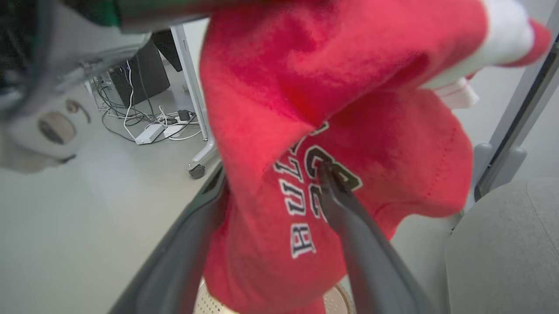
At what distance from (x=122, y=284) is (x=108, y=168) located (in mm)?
673

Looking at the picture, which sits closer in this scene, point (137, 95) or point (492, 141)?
point (492, 141)

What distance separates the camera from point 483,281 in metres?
0.298

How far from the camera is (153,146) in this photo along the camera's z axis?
115.3 cm

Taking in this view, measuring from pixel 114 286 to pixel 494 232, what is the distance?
2.794 ft

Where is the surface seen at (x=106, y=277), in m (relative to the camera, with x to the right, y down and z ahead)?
(-0.483, 0.344, 0.580)

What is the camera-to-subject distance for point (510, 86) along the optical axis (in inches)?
18.55

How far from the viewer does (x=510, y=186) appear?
34.7 cm

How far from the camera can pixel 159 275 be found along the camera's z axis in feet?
0.179

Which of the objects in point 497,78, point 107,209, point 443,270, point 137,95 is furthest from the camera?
point 137,95

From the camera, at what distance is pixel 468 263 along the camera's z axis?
0.349m

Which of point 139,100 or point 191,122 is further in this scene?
point 139,100

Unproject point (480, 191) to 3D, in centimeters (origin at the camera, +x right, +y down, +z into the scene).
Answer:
(62.6, 11.0, 63.2)

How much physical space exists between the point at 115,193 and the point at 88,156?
459 millimetres

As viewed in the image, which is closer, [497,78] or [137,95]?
[497,78]

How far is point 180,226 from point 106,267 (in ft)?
2.544

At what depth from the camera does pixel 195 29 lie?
721mm

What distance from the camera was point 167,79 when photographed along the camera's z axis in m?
2.062

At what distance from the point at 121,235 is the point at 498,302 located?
0.922 m

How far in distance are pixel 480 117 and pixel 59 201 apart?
1507mm

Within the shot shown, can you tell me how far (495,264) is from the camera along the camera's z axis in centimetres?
28.6

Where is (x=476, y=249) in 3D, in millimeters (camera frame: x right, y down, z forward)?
(332, 158, 339)

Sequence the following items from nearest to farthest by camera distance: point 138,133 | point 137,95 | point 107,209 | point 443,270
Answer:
point 443,270
point 107,209
point 138,133
point 137,95
